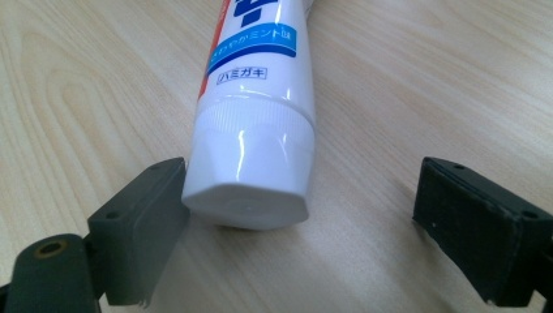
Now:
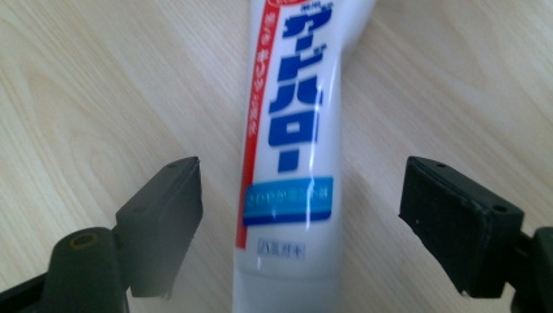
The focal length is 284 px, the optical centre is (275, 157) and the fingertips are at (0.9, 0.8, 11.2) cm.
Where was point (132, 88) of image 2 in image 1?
[118, 38]
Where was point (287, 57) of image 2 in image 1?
out of view
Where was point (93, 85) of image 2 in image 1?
[82, 37]
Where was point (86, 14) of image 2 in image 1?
out of view
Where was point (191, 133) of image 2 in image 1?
[167, 66]
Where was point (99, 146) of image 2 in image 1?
[76, 80]
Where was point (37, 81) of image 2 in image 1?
[30, 37]
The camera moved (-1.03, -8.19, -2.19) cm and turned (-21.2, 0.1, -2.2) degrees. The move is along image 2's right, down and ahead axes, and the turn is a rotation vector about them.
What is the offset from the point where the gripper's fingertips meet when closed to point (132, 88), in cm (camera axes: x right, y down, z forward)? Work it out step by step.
In image 1: (118, 38)
Lens distortion: small
With the camera's turn undone = (118, 38) rotated by (21.2, -0.1, 2.2) degrees = (81, -126)
Shift in y = -126 - 88 = -214 px
Pixels from centre = -126 - 157 = -283 px
Depth = (focal length * move down - pixels from centre * move ahead) / shift = (284 * (-8.19) - (-283) * (-2.19)) / (-214) = (-2325.96 - 619.77) / (-214) = -2945.73 / (-214) = 13.8 cm
Right of the camera = (x - centre x) * depth / focal length = (132 - 275) * 13.8 / 284 = -6.9 cm
Down from the camera = (y - centre y) * depth / focal length = (88 - 157) * 13.8 / 284 = -3.4 cm
From the fingertips = (right, down, depth) - fingertips = (-6.9, -3.4, 13.8) - (0.9, 0.8, 11.2) = (-7.8, -4.2, 2.6) cm
Between the fingers? no
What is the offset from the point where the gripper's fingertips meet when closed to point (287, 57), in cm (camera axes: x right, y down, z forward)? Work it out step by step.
In image 1: out of view, so can't triangulate
Depth by eye ~ 10.7 cm
Right of the camera = (x - centre x) * depth / focal length = (287 - 275) * 10.7 / 284 = 0.5 cm
Down from the camera = (y - centre y) * depth / focal length = (57 - 157) * 10.7 / 284 = -3.8 cm
From the fingertips = (right, down, depth) - fingertips = (0.5, -3.8, 10.7) - (0.9, 0.8, 11.2) = (-0.4, -4.6, -0.5) cm
Between the fingers? no
